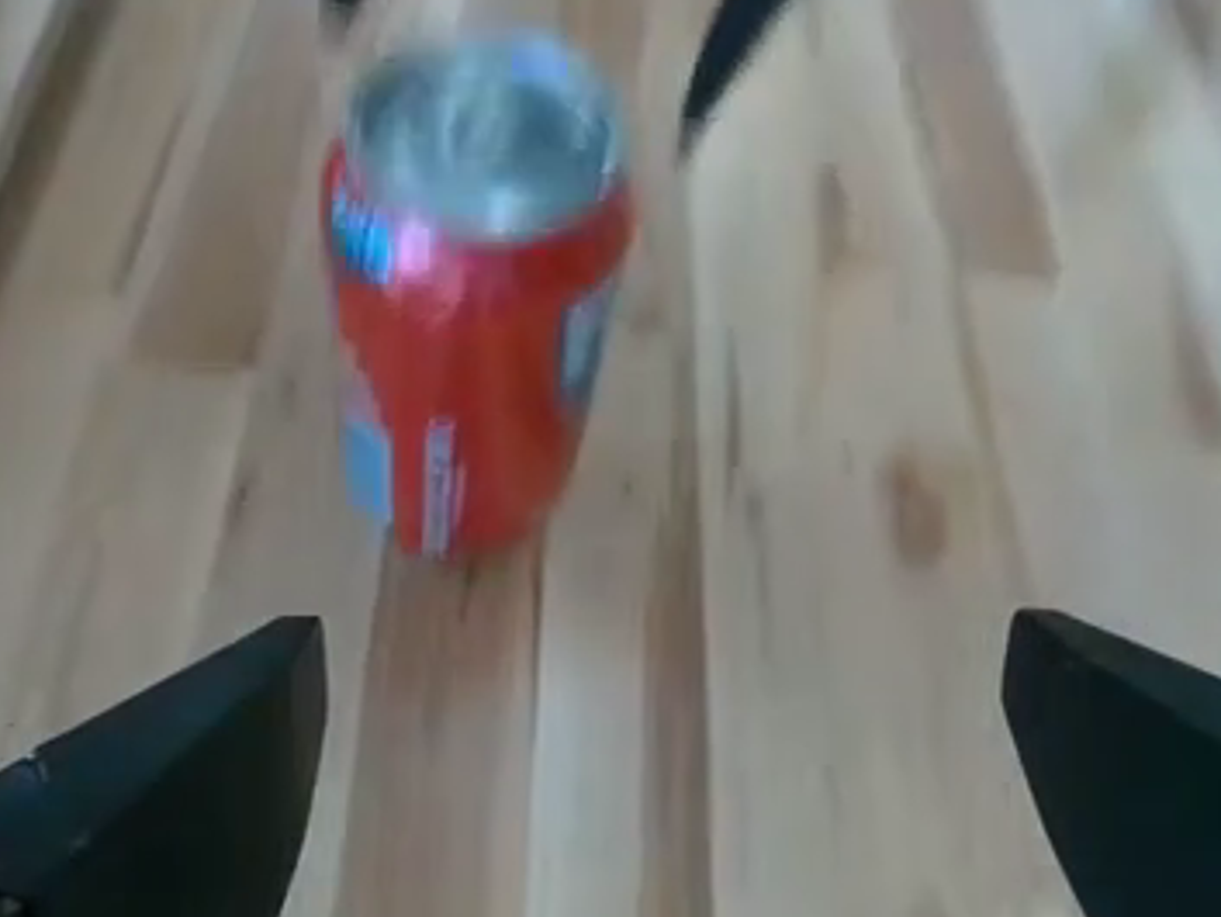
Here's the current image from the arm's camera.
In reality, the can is 0.06 m wide.
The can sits 0.21 m from the camera.
